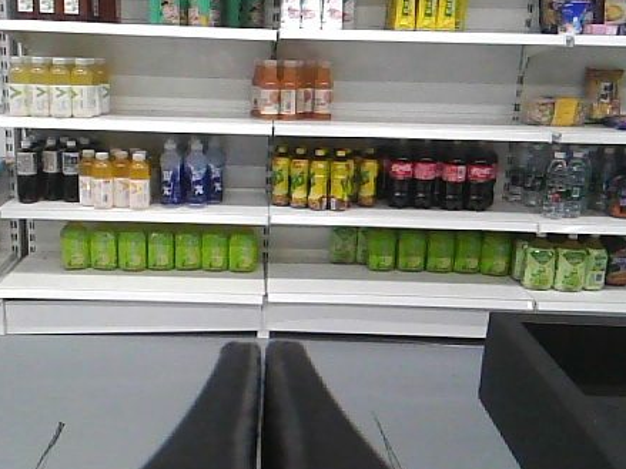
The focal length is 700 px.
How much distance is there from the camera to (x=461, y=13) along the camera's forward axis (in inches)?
89.94

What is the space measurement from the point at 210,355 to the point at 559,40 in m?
1.44

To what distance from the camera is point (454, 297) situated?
2.38 meters

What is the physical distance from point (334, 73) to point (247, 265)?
74.5 cm

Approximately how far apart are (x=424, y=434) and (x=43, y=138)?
1.52 meters

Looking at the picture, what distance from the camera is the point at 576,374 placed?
749mm

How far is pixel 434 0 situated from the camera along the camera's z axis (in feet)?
7.26

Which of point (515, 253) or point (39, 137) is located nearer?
point (39, 137)

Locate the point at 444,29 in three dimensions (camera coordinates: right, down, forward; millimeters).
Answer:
(409, -647, 2245)

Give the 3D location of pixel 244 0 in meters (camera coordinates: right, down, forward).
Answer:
(-0.233, -0.794, 2.366)

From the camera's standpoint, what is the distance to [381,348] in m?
2.35

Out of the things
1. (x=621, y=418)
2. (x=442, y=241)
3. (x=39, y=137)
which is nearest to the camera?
(x=621, y=418)

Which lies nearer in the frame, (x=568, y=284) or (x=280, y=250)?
(x=568, y=284)

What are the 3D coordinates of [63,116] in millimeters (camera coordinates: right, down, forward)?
(-789, -375, 2180)

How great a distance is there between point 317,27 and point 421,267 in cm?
92.7

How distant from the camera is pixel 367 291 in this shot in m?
2.39

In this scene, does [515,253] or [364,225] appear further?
[515,253]

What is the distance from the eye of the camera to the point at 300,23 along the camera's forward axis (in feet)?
7.27

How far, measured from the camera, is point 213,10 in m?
2.18

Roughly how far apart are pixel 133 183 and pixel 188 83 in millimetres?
452

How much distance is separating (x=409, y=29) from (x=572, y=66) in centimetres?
67.9

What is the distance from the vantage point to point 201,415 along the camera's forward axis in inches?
3.55

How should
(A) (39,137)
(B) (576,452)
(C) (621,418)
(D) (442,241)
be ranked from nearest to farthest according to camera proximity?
(B) (576,452), (C) (621,418), (A) (39,137), (D) (442,241)
